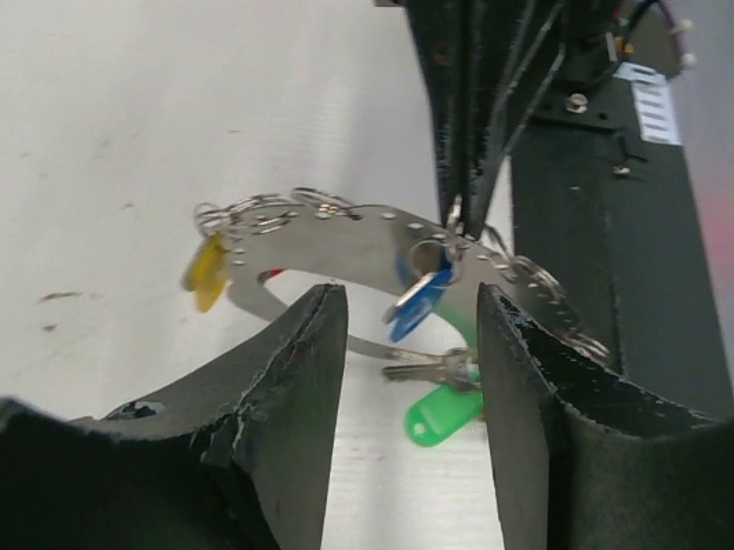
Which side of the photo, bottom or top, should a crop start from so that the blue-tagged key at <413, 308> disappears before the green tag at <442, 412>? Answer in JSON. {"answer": "top"}
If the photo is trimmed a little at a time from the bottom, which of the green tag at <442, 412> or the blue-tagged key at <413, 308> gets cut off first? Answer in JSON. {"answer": "the green tag"}
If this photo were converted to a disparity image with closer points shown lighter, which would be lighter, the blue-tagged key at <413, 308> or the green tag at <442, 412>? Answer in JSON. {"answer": "the blue-tagged key"}
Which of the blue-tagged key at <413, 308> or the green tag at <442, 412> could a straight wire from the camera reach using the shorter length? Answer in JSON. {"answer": "the blue-tagged key"}
